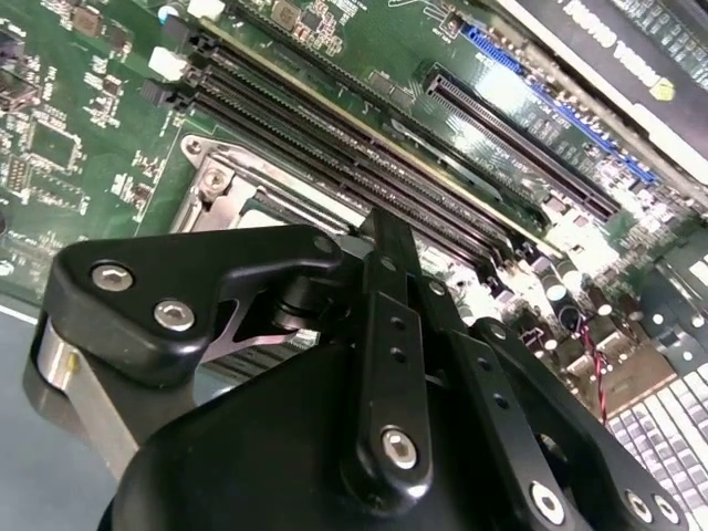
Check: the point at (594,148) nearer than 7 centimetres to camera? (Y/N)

N

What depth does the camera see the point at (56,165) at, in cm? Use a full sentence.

The camera is separated from the point at (56,165) by 16.8 centimetres.

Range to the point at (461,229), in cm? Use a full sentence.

The camera is separated from the point at (461,229) by 17.9 centimetres.

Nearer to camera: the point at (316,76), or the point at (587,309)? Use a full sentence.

Of the point at (316,76) and the point at (587,309), the shallower in depth is the point at (316,76).

